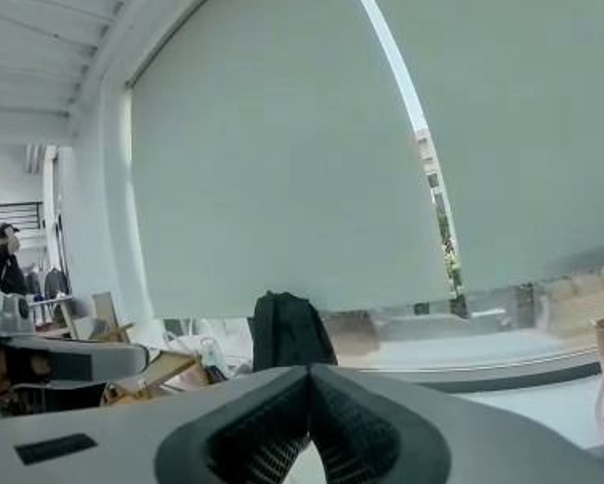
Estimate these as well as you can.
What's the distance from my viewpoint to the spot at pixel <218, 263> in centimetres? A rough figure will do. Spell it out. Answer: One hundred twelve centimetres.
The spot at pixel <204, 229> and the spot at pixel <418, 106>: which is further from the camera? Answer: The spot at pixel <204, 229>.
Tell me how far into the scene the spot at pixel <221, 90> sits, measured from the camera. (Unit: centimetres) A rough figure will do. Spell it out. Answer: One hundred two centimetres.
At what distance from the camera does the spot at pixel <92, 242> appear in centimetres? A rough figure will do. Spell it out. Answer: One hundred sixty-four centimetres.
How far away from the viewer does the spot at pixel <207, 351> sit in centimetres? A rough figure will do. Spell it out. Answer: One hundred nine centimetres.
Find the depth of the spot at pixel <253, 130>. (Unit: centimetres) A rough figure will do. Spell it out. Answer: Ninety-five centimetres.
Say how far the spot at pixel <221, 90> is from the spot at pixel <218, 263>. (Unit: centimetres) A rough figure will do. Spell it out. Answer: Eighty-three centimetres.
